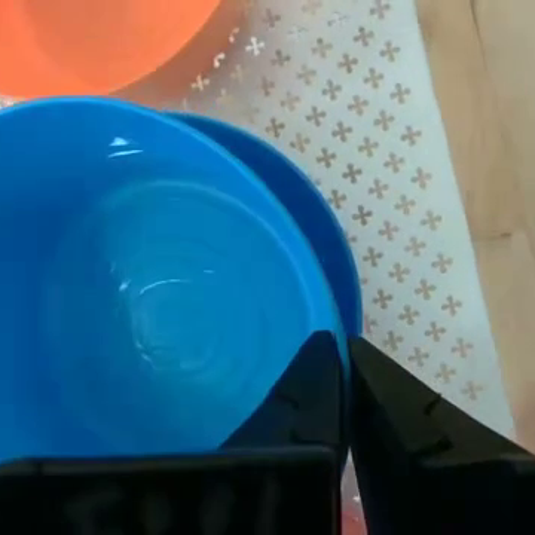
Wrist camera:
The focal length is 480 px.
Q: With col = int(2 * x / width), which index would the blue bowl near (x=101, y=299) get, column 0 or column 1?
A: column 0
Q: If this image were displayed normally, would the part of the blue bowl near (x=101, y=299) show up on the left or right half?
A: left
